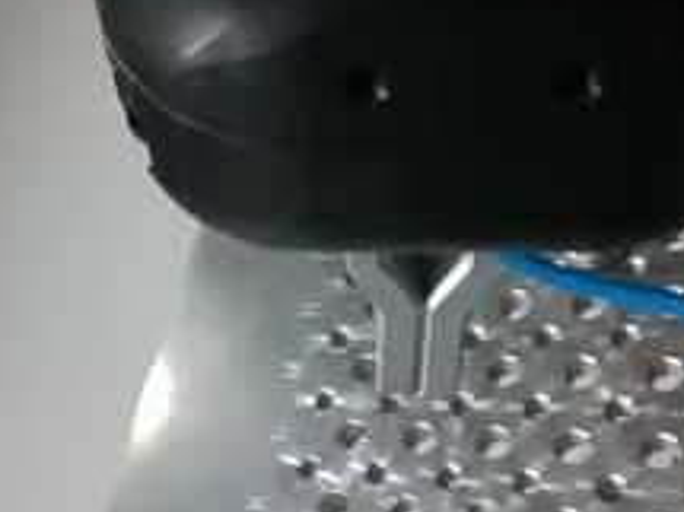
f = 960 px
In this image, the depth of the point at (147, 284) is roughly 127.6 centimeters.
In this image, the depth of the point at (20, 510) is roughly 115.3 centimeters.
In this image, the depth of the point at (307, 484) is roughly 25.9 centimeters.
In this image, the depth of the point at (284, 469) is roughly 26.4 centimeters.
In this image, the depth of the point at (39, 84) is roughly 161.3 centimeters.
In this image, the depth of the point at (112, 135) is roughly 147.8 centimeters.
